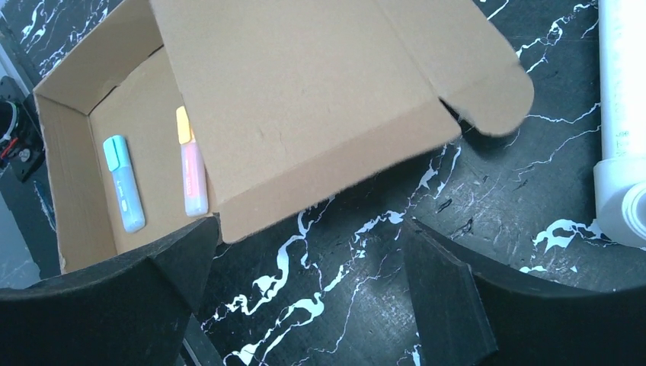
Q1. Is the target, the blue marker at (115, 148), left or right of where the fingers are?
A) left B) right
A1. A

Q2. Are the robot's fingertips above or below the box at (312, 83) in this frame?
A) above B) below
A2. B

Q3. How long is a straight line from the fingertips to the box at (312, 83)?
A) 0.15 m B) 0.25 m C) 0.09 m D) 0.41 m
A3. A

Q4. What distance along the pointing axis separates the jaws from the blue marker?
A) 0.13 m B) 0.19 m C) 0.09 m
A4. B

